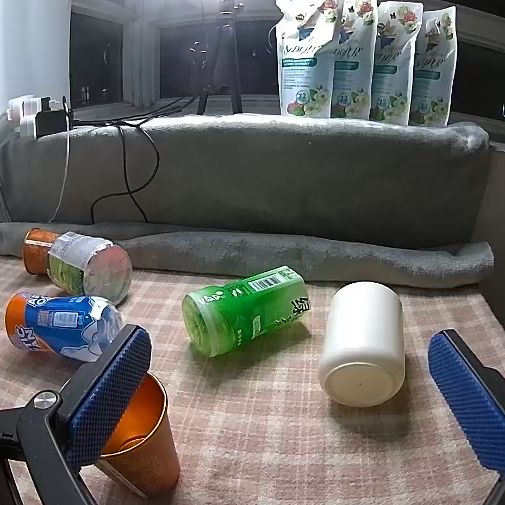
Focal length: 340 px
**Question:** Is it correct to say that the green bottle at 220,317 sits farther from the camera than the orange cup at 138,456? Return JSON.
**Answer:** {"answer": "yes"}

**Question:** Where would the orange cup at 138,456 land, top or bottom, once the image is given a quarter-turn counterclockwise? Return JSON.
**Answer:** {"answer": "bottom"}

**Question:** Suppose the green bottle at 220,317 and the orange cup at 138,456 were aligned directly in front of the lens, one behind the other. Which would hide the other, the green bottle at 220,317 or the orange cup at 138,456? Return JSON.
**Answer:** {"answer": "the orange cup"}

**Question:** Suppose a calibration error shifted a marker from the green bottle at 220,317 to the orange cup at 138,456. In which direction is the shift, right or left? Return JSON.
**Answer:** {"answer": "left"}

**Question:** If I put my fingers on the right side of the green bottle at 220,317, from the camera's view, are they between the green bottle at 220,317 and the white jar at 362,368? Return JSON.
**Answer:** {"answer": "yes"}

